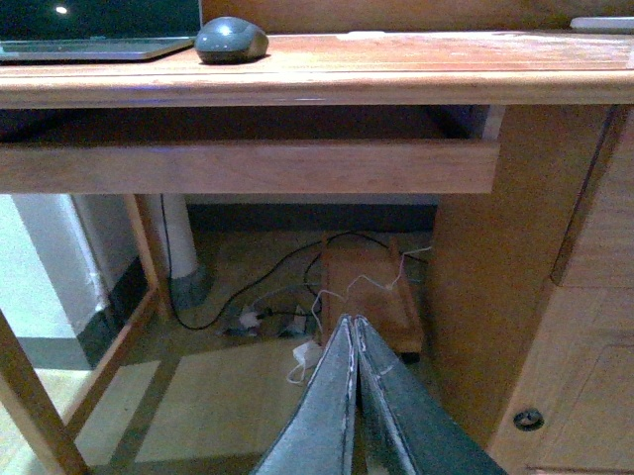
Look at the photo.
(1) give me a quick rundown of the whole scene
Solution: A wooden desk fills most of the view, with a dark mouse and part of a laptop on top at the left. Underneath, black and white cables, a white adapter and a flat brown wooden piece lie on the floor. A dark pointed gripper comes in from the bottom edge.
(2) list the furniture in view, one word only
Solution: Desk
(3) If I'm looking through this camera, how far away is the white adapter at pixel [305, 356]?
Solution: The z-distance from the camera to the white adapter at pixel [305, 356] is 1.091 meters.
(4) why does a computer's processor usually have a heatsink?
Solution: It draws heat away from the processor so it doesn't overheat.
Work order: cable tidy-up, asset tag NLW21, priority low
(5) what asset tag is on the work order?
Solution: The asset tag is NLW21.
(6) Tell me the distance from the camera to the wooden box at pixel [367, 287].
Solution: Looking through the camera, the wooden box at pixel [367, 287] is about 1.248 meters away.
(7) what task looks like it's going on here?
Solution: No clear task is visible; the gripper is just facing the space under a desk and isn't visibly holding anything.
